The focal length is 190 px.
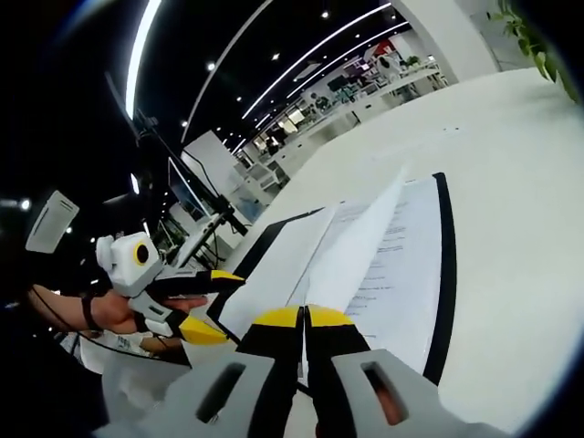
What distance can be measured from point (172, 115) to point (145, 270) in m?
4.13

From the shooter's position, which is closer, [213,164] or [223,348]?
[223,348]

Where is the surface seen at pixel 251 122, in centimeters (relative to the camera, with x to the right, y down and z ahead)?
(-147.7, -309.2, 522.3)

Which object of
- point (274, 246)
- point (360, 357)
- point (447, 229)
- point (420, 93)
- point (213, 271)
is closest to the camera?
point (360, 357)

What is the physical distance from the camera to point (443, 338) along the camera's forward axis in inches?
3.84

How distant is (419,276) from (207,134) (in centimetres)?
542.6

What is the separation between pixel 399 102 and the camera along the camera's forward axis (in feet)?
10.68

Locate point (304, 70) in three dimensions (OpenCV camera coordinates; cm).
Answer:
(14.9, -477.6, 464.5)

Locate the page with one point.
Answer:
(366, 245)

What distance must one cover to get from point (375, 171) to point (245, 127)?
592.6 cm

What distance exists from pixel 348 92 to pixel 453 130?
5.55 metres

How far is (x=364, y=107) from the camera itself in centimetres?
186.6

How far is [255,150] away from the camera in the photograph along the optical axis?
210.86 inches

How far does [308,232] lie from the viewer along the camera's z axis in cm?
37.4

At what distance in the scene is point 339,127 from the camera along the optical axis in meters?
3.20

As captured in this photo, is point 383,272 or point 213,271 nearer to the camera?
point 383,272

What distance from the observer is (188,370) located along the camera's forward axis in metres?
0.25

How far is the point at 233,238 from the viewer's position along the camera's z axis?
2.03 meters
